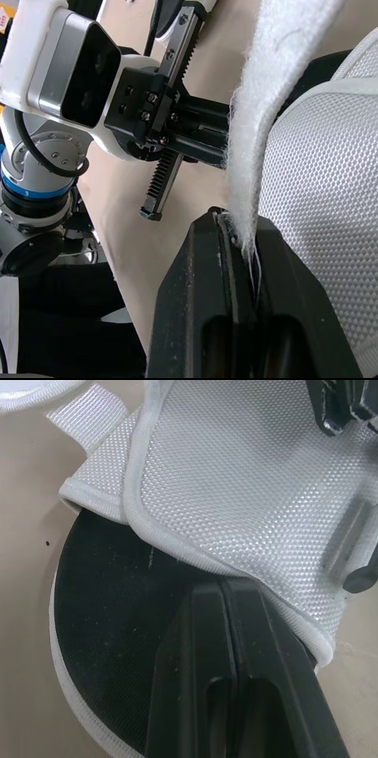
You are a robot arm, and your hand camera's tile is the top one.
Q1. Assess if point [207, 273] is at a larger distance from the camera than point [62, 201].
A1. no

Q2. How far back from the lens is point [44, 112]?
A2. Point [44, 112] sits about 132 millimetres away.

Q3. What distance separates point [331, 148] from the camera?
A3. Approximately 103 millimetres.

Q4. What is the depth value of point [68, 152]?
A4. Point [68, 152] sits about 239 millimetres away.

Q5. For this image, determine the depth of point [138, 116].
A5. Roughly 157 millimetres from the viewpoint.

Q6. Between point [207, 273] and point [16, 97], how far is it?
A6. I get 111 millimetres.

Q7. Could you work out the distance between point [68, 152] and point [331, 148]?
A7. I'd say 197 millimetres.

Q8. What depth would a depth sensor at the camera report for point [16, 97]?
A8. Maybe 125 millimetres.

